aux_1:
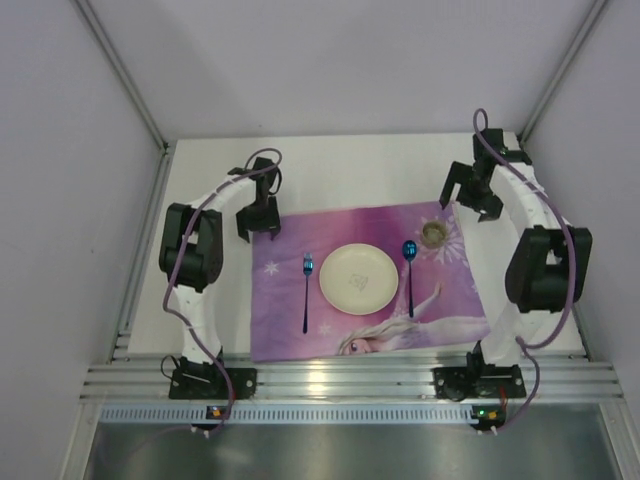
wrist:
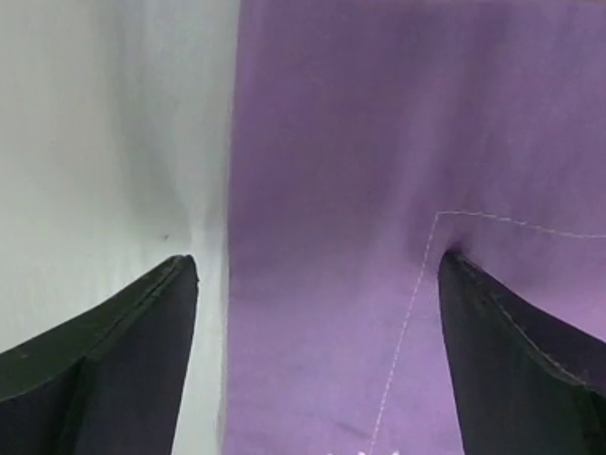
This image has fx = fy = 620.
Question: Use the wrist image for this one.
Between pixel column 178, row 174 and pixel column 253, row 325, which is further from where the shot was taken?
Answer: pixel column 253, row 325

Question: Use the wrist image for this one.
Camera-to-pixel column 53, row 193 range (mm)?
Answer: 152 mm

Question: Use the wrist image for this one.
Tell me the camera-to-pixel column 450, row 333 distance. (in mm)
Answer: 136 mm

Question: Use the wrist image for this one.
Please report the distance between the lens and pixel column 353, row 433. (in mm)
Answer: 195 mm

